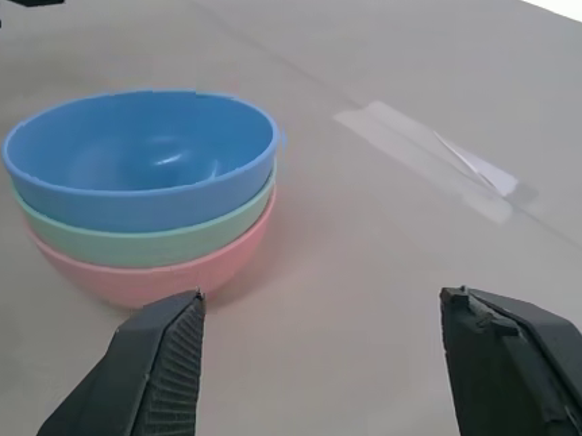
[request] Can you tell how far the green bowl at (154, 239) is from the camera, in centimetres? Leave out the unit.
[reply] 22.7
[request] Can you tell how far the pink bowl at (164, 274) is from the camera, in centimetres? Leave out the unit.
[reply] 23.9
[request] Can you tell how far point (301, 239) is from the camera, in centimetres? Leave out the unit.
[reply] 32.9
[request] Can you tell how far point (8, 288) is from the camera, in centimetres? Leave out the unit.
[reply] 28.8
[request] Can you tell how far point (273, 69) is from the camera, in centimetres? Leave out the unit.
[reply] 51.8
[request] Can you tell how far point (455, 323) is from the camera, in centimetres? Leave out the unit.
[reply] 9.2
